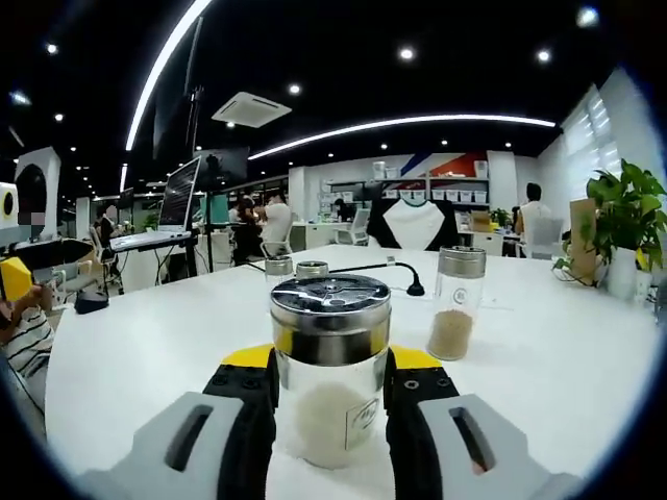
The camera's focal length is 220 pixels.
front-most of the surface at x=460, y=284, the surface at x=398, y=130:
the surface at x=460, y=284
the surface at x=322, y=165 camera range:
228.1 inches
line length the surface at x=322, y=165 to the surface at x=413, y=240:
209.8 inches
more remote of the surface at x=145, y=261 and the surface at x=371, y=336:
the surface at x=145, y=261
